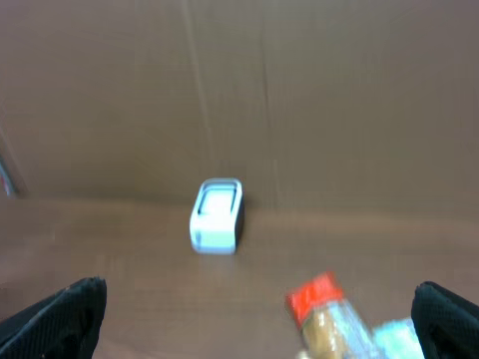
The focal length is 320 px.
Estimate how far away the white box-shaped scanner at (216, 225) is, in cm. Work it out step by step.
Real size ≈ 15.4 cm
Edges: (216, 179), (216, 253)
Size in pixels = 253 - 179 = 74 px
Depth = focal length · real size / size in pixels = 320 · 15.4 / 74 = 66.6 cm
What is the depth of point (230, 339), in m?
0.45
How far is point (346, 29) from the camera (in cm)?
54.1
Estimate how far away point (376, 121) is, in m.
0.60
